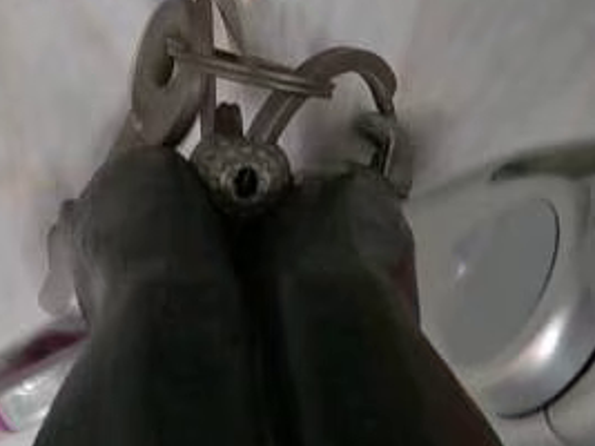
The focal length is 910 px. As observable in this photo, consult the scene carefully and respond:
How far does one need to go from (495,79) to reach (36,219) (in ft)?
1.09

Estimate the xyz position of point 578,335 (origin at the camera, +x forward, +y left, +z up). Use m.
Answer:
(0.265, -0.077, -0.031)

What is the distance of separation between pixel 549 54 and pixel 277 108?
1.917 ft

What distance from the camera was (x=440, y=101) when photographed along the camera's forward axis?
2.108ft

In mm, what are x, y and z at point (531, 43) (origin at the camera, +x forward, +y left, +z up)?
(652, -161, 126)

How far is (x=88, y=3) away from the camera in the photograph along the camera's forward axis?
59.4 centimetres

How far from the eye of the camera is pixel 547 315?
0.880 feet

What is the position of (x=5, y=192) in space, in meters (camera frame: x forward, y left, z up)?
(0.593, 0.199, 0.020)

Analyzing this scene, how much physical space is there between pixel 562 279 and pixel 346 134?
1.261ft

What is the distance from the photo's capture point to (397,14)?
633 millimetres

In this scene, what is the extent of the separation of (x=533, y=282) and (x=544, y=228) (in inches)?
0.65

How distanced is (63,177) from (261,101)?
20.39 inches

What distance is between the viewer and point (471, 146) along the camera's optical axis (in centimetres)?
64.9

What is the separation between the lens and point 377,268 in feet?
0.26

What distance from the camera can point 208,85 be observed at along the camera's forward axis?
0.10 metres

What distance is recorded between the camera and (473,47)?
64.5 cm

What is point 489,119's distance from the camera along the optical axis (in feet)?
2.13
